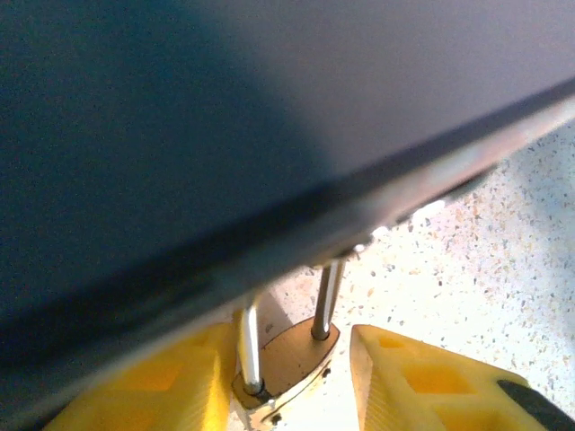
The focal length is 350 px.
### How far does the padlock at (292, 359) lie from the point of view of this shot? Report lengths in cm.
9.4

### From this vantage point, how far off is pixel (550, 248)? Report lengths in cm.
18.1

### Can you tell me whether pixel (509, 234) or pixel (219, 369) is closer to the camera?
pixel (219, 369)

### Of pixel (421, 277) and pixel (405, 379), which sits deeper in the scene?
pixel (421, 277)

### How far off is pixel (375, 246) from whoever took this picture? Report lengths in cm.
12.8

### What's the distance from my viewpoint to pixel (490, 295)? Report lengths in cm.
15.6

